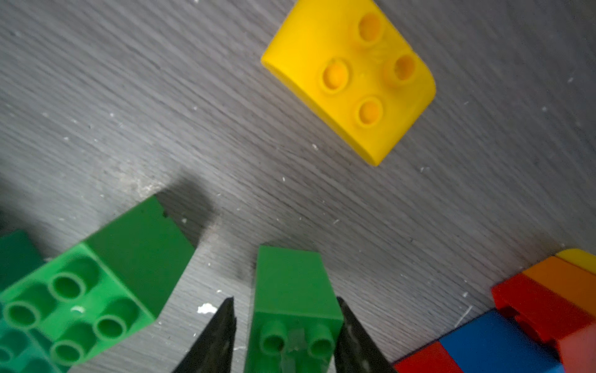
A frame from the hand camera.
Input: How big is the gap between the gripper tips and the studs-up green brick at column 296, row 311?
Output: 3.0 centimetres
